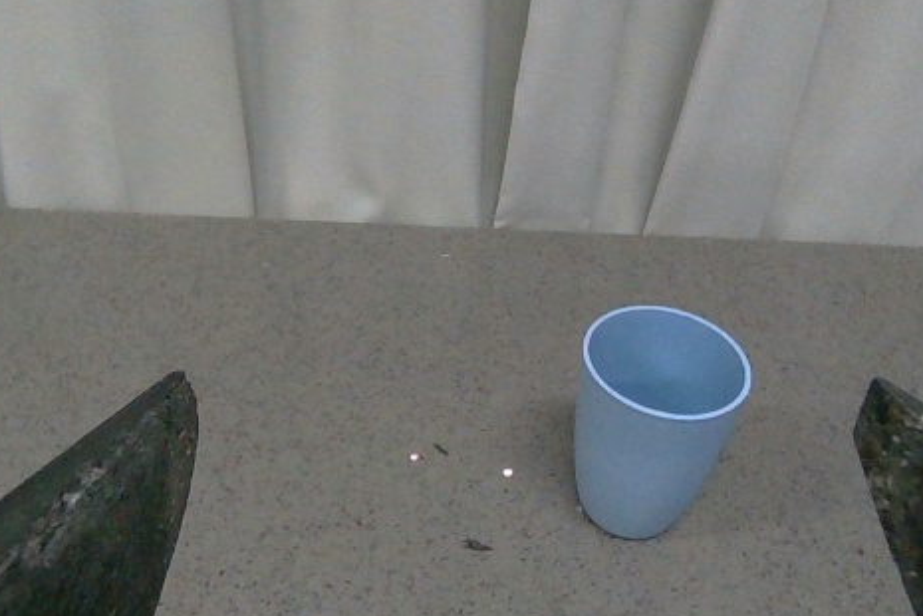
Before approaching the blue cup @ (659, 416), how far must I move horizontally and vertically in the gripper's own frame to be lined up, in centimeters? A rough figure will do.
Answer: Right by 8 cm, down by 16 cm
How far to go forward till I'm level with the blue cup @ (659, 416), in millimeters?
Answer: 179 mm
